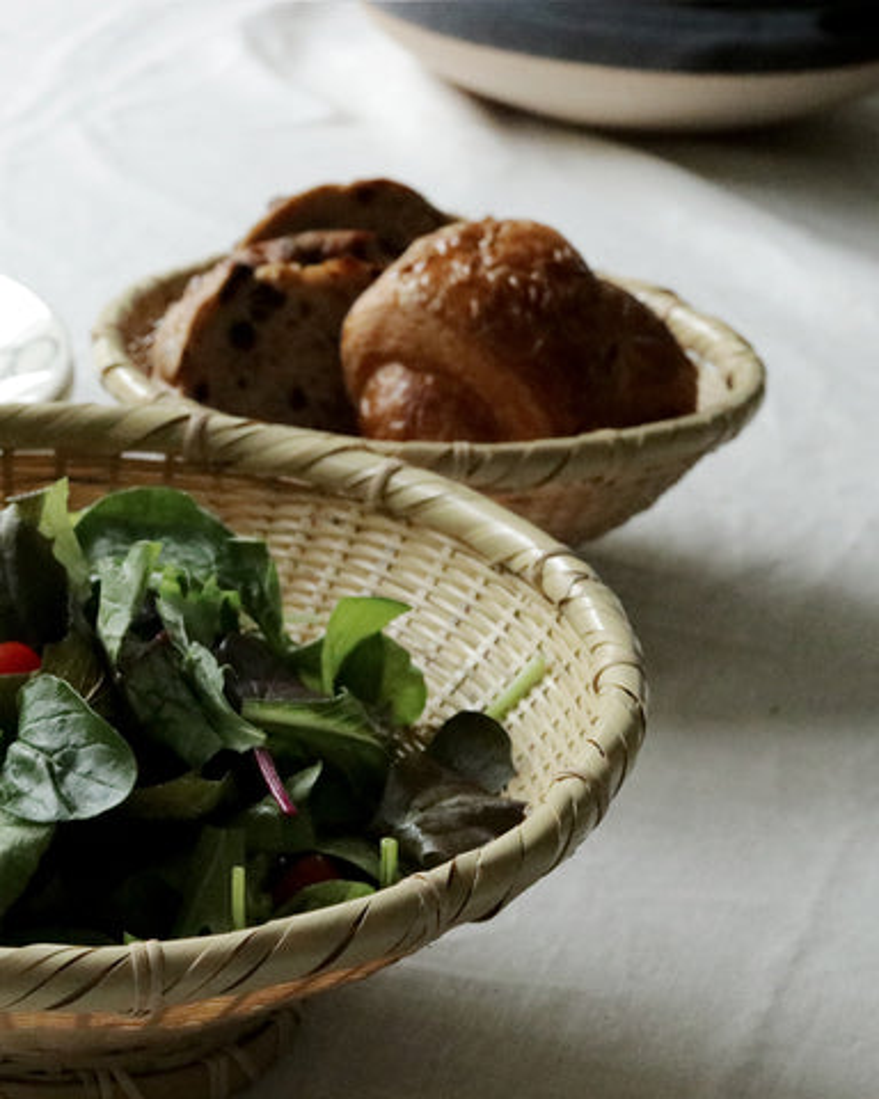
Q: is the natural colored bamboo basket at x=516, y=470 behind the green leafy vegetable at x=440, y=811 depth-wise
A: yes
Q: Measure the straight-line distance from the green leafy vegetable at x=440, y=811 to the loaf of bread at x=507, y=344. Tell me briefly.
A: Approximately 25.9 centimetres.
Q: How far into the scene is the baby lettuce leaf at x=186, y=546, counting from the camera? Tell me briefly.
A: Depth: 83.1 centimetres.
